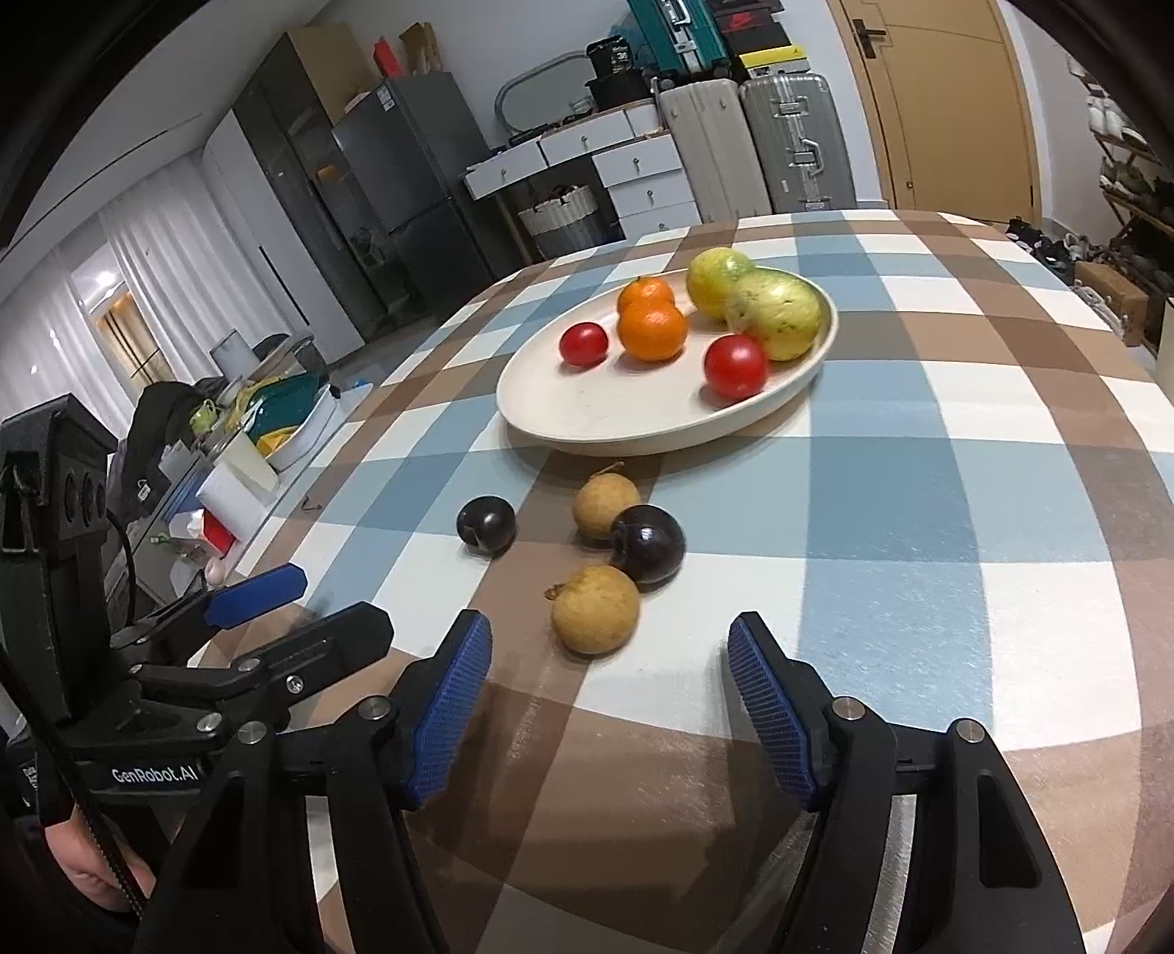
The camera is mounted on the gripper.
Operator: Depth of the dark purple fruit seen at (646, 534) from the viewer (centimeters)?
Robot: 15.7 centimeters
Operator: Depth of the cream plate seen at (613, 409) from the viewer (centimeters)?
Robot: 25.3 centimeters
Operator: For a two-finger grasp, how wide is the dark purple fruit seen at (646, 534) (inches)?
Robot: 1.0 inches
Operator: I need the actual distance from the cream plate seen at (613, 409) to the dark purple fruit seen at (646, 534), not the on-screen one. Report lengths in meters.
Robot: 0.117 meters
